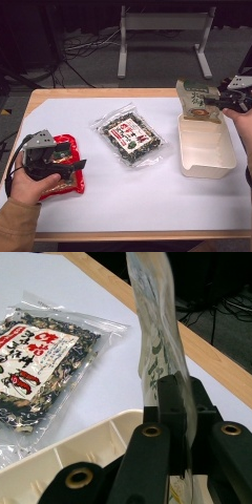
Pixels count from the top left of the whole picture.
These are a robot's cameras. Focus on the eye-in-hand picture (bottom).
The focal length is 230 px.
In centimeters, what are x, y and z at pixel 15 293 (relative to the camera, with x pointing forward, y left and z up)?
(44.9, 20.1, 15.6)

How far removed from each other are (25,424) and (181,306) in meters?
1.59

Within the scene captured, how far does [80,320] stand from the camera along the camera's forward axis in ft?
1.23

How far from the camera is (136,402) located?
285mm

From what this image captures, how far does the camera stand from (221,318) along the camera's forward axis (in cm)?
160.1

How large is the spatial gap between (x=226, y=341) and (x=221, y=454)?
60.24 inches

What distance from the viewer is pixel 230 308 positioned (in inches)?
66.76

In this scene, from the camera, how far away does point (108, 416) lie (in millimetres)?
273

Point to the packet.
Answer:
(159, 331)

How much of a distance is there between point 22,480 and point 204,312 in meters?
1.70

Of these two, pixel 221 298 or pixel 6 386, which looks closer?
pixel 6 386

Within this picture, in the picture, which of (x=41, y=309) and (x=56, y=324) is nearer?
(x=56, y=324)

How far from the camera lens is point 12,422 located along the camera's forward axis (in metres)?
0.26

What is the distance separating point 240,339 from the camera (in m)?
1.45

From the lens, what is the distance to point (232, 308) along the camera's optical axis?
1697 millimetres

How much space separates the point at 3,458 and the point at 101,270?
46.8 cm

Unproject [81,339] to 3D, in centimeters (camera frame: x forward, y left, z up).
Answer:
(34.4, 6.3, 5.6)
